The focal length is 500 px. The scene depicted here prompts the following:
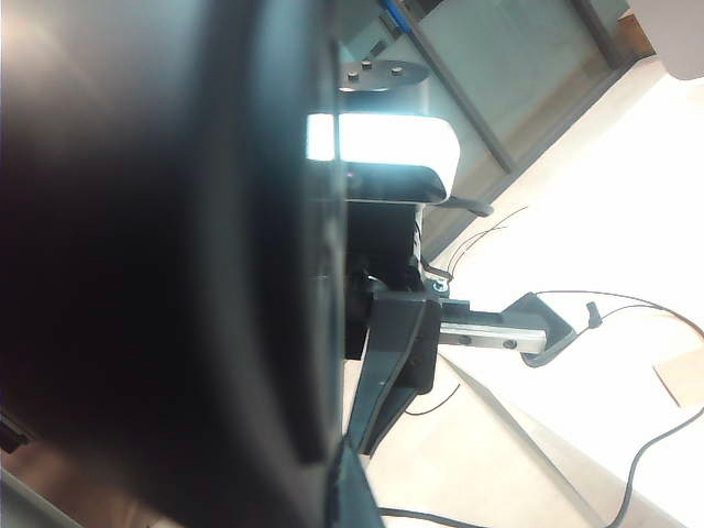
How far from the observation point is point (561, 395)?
1.893 ft

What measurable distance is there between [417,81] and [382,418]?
15.1cm

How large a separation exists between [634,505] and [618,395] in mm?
123

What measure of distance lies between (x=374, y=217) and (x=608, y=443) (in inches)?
16.08

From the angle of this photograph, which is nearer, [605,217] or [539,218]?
[605,217]

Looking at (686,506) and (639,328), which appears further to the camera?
(639,328)

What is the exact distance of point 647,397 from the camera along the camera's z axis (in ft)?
1.640

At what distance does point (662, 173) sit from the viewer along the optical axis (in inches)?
30.37

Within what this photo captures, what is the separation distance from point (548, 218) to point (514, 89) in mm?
1073

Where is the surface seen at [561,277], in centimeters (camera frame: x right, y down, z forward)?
(30.2, 2.3, 74.7)

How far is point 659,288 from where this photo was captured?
598 millimetres

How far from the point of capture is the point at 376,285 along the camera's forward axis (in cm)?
22.5

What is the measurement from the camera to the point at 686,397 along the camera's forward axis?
1.540 feet

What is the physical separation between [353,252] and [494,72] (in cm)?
176.0

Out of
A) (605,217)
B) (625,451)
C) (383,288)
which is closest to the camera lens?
(383,288)

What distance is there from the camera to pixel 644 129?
2.997 feet

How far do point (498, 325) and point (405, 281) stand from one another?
50mm

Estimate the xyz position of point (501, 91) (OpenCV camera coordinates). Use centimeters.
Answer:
(51.1, -61.2, 180.0)

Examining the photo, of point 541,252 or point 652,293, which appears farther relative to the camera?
point 541,252

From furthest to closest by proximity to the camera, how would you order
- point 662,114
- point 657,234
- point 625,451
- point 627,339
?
point 662,114 > point 657,234 > point 627,339 > point 625,451

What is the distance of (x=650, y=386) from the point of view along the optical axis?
50.6cm

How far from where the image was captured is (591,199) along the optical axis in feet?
2.805

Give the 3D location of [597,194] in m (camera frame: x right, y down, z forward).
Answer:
(0.405, -0.116, 0.851)
